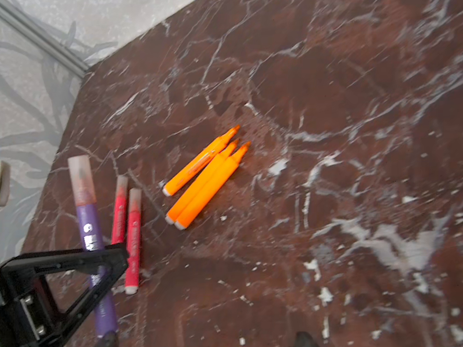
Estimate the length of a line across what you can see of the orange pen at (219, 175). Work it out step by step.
Physical size ≈ 12.2 cm
Edge pixels: (177, 227), (248, 142)
Size in the image = sqrt((248 - 177)^2 + (227 - 142)^2) = 111 px
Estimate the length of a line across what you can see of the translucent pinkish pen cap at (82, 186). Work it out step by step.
Physical size ≈ 3.7 cm
Edge pixels: (77, 156), (86, 204)
Size in the image = sqrt((86 - 77)^2 + (204 - 156)^2) = 49 px
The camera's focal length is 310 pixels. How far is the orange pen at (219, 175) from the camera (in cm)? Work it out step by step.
Depth = focal length * physical size / size in the image = 310 * 12.2 / 111 = 34.1 cm
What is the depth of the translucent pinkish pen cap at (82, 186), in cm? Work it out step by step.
Depth = focal length * physical size / size in the image = 310 * 3.7 / 49 = 23.4 cm
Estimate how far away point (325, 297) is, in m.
0.249
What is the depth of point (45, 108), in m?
0.768
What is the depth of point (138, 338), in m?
0.348
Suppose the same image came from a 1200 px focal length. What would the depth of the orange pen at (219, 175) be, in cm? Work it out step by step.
Depth = focal length * physical size / size in the image = 1200 * 12.2 / 111 = 131.9 cm
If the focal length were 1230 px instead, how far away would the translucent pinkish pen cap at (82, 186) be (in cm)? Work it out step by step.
Depth = focal length * physical size / size in the image = 1230 * 3.7 / 49 = 92.9 cm
